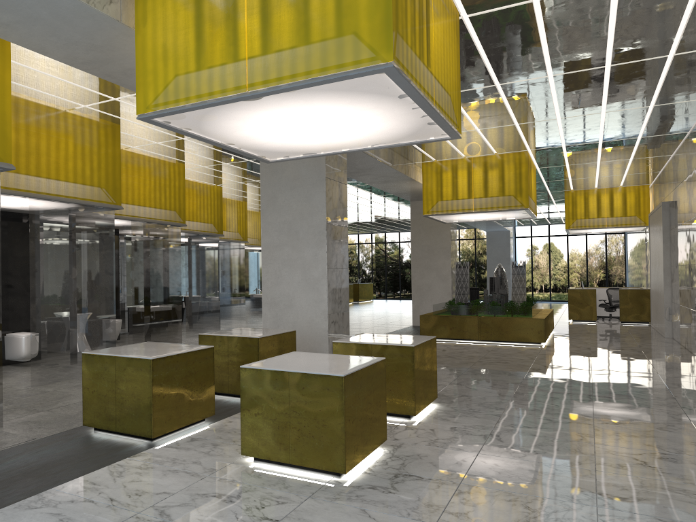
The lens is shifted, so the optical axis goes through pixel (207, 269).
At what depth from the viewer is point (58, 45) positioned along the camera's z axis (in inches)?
309

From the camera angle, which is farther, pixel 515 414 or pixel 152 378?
pixel 515 414

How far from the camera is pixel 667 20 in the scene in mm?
8506

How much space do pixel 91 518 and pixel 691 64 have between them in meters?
12.4

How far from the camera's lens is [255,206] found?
1219 inches

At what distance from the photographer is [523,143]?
53.8 ft

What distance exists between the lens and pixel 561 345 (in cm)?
1765

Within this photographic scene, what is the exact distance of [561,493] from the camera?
19.2 feet

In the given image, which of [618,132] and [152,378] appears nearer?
[152,378]

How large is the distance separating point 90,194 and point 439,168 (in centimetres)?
1181

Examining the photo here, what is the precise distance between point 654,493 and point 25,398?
364 inches

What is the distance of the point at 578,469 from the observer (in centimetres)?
654

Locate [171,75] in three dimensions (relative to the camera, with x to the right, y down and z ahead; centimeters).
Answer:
(-40, -224, 670)

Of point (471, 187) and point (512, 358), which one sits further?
point (471, 187)

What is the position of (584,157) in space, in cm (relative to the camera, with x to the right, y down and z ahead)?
(1209, -360, 1854)

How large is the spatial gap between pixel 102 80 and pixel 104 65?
2.33 meters

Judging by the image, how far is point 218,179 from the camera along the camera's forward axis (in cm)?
2211

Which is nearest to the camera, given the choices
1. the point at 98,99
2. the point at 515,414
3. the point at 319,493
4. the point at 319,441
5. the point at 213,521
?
the point at 213,521

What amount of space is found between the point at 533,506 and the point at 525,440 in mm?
2413

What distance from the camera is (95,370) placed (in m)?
8.18

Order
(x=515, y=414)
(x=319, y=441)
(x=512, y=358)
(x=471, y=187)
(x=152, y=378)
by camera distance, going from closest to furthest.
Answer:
(x=319, y=441), (x=152, y=378), (x=515, y=414), (x=512, y=358), (x=471, y=187)

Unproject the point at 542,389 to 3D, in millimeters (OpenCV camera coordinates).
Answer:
(6400, 2277, 11075)

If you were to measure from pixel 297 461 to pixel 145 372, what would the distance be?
7.59 ft
